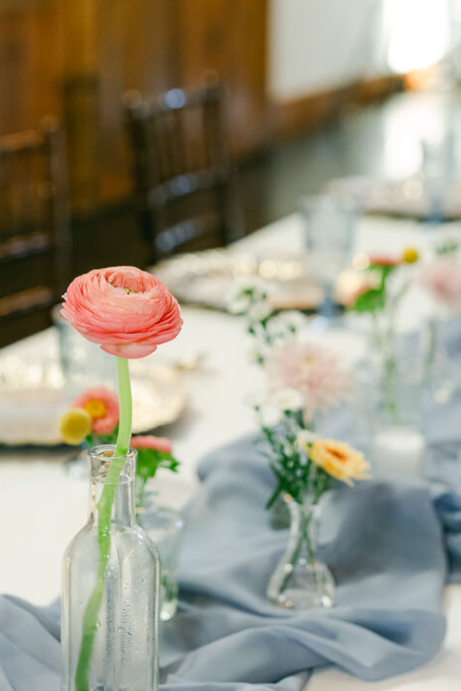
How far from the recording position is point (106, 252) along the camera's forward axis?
16.4ft

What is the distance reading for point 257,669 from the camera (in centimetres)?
109

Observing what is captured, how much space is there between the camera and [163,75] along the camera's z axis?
237 inches

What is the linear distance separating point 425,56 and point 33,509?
8037mm

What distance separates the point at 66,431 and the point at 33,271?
3.67 meters

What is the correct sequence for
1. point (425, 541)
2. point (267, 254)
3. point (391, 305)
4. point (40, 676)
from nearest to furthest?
point (40, 676) < point (425, 541) < point (391, 305) < point (267, 254)

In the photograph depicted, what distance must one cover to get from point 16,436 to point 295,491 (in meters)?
0.48

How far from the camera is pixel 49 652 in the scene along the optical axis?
1076mm

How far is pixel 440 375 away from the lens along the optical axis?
176 cm

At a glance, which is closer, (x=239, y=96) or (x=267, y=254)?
(x=267, y=254)

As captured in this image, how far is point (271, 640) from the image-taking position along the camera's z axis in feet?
3.62

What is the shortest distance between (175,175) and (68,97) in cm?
276

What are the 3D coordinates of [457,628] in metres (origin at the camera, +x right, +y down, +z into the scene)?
(0.20, 0.24, 1.19)

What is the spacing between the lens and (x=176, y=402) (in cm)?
165

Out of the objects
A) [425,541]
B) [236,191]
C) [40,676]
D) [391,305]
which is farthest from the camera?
[236,191]

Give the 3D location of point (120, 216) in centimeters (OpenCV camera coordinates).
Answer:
(-45, -52, 560)

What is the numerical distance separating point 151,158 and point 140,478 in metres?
1.49

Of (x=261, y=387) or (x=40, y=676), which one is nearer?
(x=40, y=676)

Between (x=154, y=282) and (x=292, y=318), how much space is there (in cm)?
57

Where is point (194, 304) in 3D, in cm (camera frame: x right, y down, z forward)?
(-5, -6, 210)

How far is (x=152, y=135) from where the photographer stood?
2613mm

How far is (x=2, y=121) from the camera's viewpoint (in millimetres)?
5049

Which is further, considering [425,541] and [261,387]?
[261,387]
